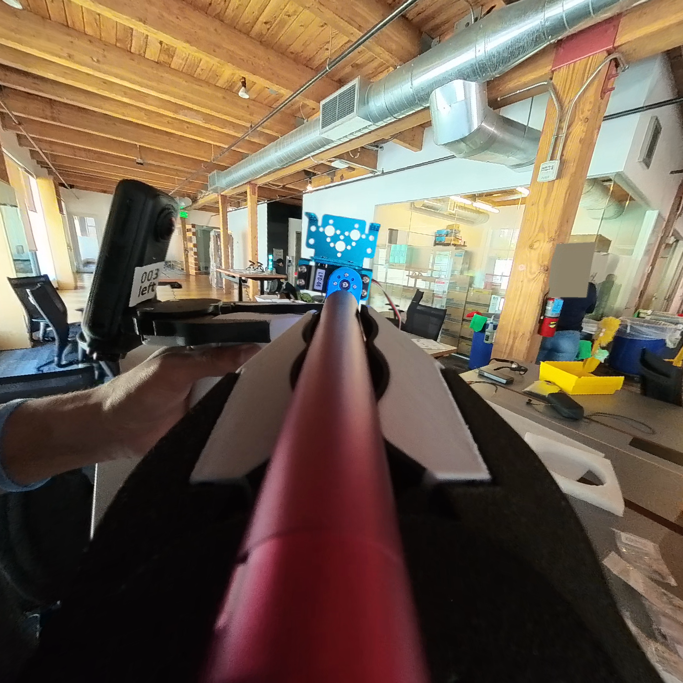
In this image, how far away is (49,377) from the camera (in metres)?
0.901

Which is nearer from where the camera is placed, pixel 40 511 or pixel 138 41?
pixel 40 511

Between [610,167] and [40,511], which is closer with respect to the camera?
[40,511]

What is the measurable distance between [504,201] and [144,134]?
5.798 metres

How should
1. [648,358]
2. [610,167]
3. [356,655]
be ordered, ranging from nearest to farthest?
[356,655] < [648,358] < [610,167]

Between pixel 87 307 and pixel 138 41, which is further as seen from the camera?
pixel 138 41

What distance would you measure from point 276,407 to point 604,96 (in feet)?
10.399

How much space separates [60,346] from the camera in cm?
239.4

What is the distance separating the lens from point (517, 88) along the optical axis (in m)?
2.290

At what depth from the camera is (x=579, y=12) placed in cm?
165.5

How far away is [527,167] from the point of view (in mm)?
3496

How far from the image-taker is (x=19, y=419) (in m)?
0.197

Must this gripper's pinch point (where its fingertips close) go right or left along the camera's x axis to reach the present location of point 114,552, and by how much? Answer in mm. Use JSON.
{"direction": "left", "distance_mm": 40}

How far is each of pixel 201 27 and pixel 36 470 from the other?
13.113ft

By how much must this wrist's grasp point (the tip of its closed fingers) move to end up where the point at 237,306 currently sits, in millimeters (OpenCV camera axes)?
(-88, -15, 92)

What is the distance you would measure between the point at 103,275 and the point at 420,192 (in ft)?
17.636

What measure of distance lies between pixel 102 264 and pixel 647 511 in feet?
2.201

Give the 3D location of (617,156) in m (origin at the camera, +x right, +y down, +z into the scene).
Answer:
(2.820, -1.886, 2.925)

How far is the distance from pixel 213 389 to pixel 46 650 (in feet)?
0.180

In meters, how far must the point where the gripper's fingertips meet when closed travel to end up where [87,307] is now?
0.177

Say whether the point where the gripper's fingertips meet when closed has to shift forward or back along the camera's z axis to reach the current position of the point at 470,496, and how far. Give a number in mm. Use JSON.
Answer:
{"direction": "back", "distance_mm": 93}

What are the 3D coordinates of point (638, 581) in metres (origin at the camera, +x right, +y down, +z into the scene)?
(0.306, 0.248, 0.296)

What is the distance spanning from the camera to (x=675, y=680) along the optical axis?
0.215 m

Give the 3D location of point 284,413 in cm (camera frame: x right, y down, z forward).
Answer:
(-1.6, 2.0, 7.9)

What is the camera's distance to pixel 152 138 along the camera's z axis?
486.0 centimetres

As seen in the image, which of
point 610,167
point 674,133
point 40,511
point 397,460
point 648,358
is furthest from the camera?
point 674,133

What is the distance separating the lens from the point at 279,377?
0.091 meters
